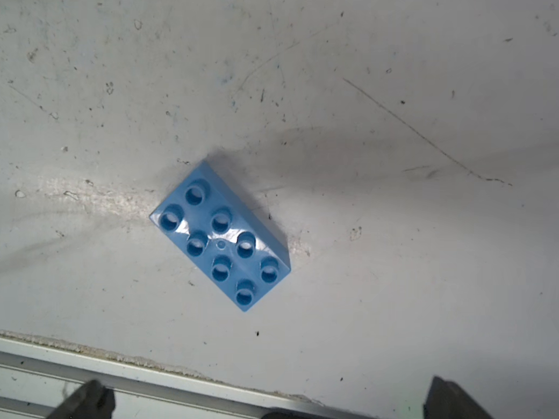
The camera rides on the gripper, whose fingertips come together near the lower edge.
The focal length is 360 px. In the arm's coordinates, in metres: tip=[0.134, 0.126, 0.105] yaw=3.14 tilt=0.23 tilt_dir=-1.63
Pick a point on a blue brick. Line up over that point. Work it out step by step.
Blue brick: pixel (204, 218)
Going straight down, the gripper lands at: (272, 276)
Offset right in the picture ≈ -0.031 m
Offset up in the picture ≈ 0.024 m
Picture right, in the arm's axes = (cos(yaw), sin(yaw)) = (cos(3.14), sin(3.14)) = (-1.000, 0.002)
Picture up, in the arm's axes = (-sin(yaw), cos(yaw)) = (-0.002, -1.000)
Move = offset right × picture right + offset up × picture up = -0.031 × (-1.000, 0.002) + 0.024 × (-0.002, -1.000) = (0.031, -0.024) m
Goal = tip + move = (0.134, 0.126) + (0.031, -0.024) = (0.165, 0.102) m
Length of the move = √(0.031² + (-0.024)²) = 0.039 m
Lined up to begin with (within 0.02 m)? 0.039 ≥ 0.02, so no
